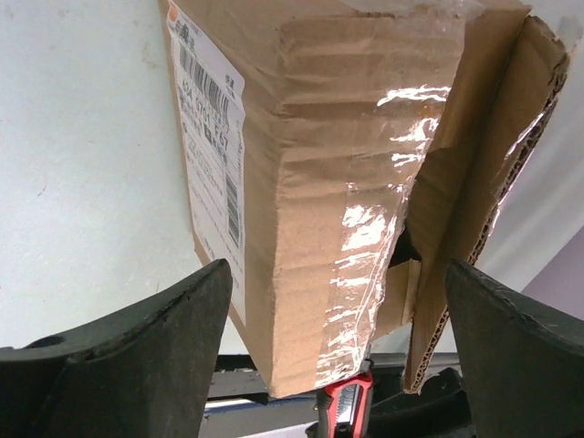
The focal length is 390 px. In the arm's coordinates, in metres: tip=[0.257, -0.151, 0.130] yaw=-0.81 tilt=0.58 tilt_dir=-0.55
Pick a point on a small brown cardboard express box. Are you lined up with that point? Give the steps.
Small brown cardboard express box: at (364, 107)
Going straight down, the gripper lands at: (337, 266)
Error right in the image ≈ 0.008 m
Error up in the image ≈ 0.064 m
Image right, in the arm's axes = (cos(yaw), sin(yaw)) = (cos(-0.81), sin(-0.81)) = (0.689, -0.724)
Image up, in the arm's axes = (-sin(yaw), cos(yaw)) = (0.724, 0.689)
Move = error right * image right + error up * image up = 0.008 * (0.689, -0.724) + 0.064 * (0.724, 0.689) = (0.052, 0.038) m
Goal = tip + move = (0.257, -0.151) + (0.052, 0.038) = (0.309, -0.113) m
Distance to move = sqrt(0.052^2 + 0.038^2) = 0.064 m
Lined up (within 0.02 m)? 0.064 >= 0.02, so no
